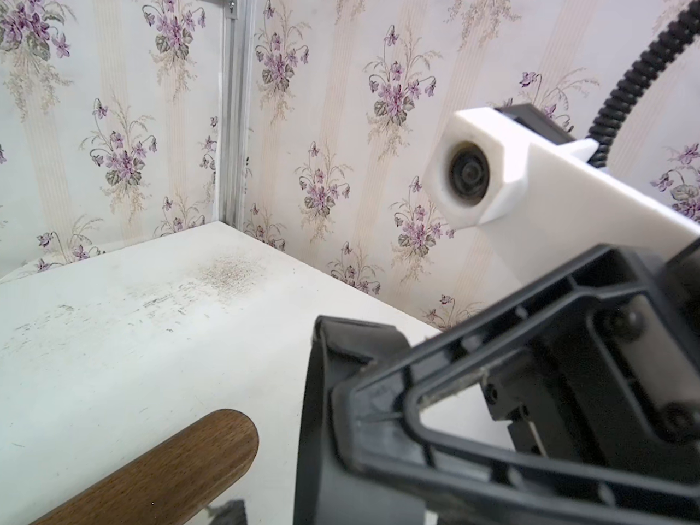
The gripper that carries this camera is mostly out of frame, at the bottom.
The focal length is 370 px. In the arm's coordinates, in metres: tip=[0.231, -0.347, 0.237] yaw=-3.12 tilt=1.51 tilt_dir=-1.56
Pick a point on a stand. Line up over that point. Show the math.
Stand: at (146, 495)
Going straight down, the gripper lands at: (346, 515)
Offset right in the image ≈ -0.100 m
Offset up in the image ≈ 0.086 m
Image right, in the arm's axes = (cos(yaw), sin(yaw)) = (cos(-3.12), sin(-3.12)) = (-1.000, -0.022)
Image up, in the arm's axes = (-sin(yaw), cos(yaw)) = (0.022, -1.000)
Move = offset right · image right + offset up · image up = -0.100 · (-1.000, -0.022) + 0.086 · (0.022, -1.000) = (0.102, -0.084) m
New position = tip + move = (0.231, -0.347) + (0.102, -0.084) = (0.333, -0.431) m
Distance to move = √(0.102² + (-0.084)²) = 0.132 m
Lined up to begin with (within 0.02 m)? 0.132 ≥ 0.02, so no
